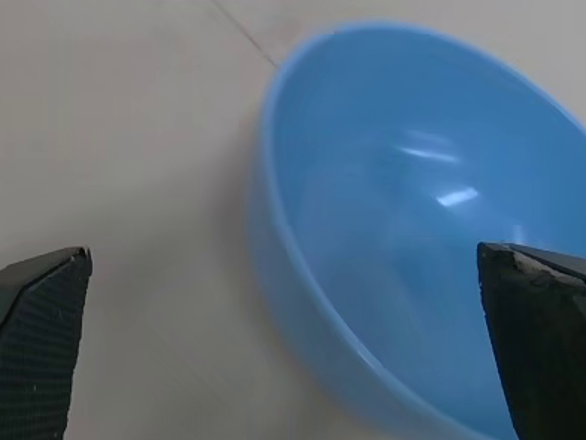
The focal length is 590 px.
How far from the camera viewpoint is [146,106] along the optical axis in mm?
211

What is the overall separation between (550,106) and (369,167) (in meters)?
0.072

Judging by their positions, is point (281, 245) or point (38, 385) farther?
point (281, 245)

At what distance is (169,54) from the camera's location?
9.07 inches

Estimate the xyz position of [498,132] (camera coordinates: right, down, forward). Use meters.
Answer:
(0.079, -0.034, 0.234)

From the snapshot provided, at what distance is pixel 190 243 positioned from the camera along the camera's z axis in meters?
0.188

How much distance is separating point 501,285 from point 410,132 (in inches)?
5.45

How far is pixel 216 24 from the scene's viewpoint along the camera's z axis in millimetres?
252

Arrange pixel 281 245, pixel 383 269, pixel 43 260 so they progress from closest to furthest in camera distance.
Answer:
pixel 43 260
pixel 281 245
pixel 383 269

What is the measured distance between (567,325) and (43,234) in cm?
13.9

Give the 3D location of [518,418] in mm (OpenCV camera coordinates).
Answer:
(33, 29, 91)

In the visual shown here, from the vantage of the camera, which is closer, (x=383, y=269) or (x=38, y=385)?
(x=38, y=385)

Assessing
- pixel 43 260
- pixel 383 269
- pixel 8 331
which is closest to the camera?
pixel 8 331

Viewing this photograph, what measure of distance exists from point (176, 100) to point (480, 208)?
0.126m

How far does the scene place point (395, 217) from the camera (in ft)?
0.736

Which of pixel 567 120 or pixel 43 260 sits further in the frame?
pixel 567 120

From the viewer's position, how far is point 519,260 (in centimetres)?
9.1

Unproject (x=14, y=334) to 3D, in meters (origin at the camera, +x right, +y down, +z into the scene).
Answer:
(-0.034, 0.014, 0.068)

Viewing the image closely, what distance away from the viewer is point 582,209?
9.15 inches

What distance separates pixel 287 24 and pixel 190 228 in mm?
129

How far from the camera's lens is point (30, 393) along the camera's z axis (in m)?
0.072

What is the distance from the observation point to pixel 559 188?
23.5cm

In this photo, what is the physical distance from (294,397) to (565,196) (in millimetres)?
135
